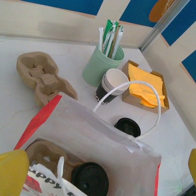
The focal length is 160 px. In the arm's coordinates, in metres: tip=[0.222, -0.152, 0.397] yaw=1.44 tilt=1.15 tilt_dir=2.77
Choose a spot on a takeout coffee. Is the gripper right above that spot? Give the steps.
Takeout coffee: at (110, 87)
Where the gripper would land: (56, 187)
Gap right in the picture ~ 0.143 m
Gap up in the picture ~ 0.302 m
Picture right, in the arm's axes = (cos(yaw), sin(yaw)) = (cos(1.44), sin(1.44)) = (0.130, 0.991)
Picture up, in the arm's axes = (-sin(yaw), cos(yaw)) = (-0.991, 0.130)
Move = gap right * picture right + gap up * picture up = 0.143 * (0.130, 0.991) + 0.302 * (-0.991, 0.130) = (-0.281, 0.181) m
Goal = tip + move = (0.222, -0.152) + (-0.281, 0.181) = (-0.059, 0.029) m
Distance to move = sqrt((-0.281)**2 + 0.181**2) = 0.334 m
Lined up (within 0.02 m)? 0.334 >= 0.02, so no
